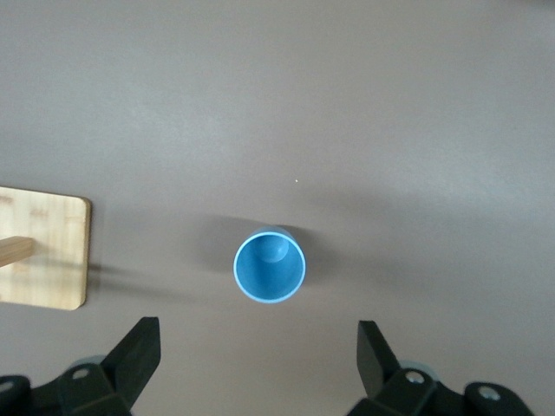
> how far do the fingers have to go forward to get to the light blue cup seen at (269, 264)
about 29.8 cm
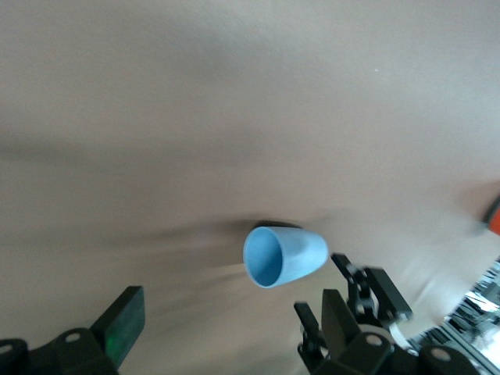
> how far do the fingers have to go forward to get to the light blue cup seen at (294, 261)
about 20.2 cm
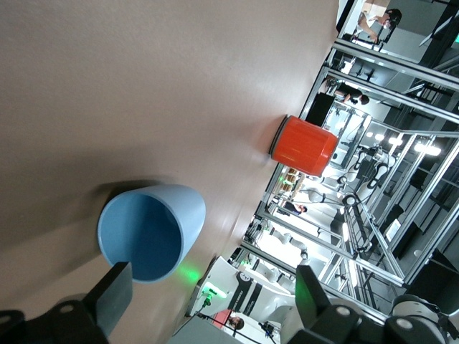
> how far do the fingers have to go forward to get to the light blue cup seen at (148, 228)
about 12.7 cm
